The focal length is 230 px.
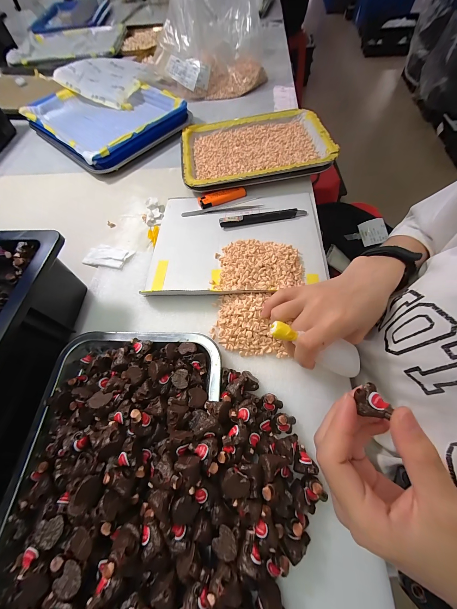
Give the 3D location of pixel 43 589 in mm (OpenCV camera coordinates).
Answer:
(-132, 203, 163)

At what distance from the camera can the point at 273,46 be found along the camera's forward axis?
26.70 inches

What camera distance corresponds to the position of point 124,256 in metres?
0.34

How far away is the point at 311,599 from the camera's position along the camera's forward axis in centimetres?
17.2

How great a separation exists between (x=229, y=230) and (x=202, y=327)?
161 mm

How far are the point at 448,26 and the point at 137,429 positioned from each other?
2.82 m

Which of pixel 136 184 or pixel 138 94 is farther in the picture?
pixel 138 94

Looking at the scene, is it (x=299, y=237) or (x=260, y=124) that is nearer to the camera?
(x=299, y=237)

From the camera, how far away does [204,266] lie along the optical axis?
1.068ft

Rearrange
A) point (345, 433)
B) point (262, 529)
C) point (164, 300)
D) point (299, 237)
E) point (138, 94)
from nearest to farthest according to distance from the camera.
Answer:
1. point (345, 433)
2. point (262, 529)
3. point (164, 300)
4. point (299, 237)
5. point (138, 94)

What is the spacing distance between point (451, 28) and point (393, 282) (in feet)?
8.35

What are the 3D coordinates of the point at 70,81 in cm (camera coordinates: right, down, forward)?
(-38.3, -54.0, 55.2)

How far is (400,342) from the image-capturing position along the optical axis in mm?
201

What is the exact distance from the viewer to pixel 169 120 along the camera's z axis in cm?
46.7

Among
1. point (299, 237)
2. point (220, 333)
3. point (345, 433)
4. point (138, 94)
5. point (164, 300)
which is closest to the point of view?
point (345, 433)

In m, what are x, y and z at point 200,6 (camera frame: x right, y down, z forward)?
(-0.063, -0.684, 0.523)

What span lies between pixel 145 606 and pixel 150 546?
28 mm

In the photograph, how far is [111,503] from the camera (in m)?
0.17

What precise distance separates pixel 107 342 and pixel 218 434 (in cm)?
16.4

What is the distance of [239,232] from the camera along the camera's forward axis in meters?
0.35

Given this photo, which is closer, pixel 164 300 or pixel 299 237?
pixel 164 300

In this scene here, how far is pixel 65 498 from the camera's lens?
0.19 meters

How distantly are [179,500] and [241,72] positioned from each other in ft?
2.58
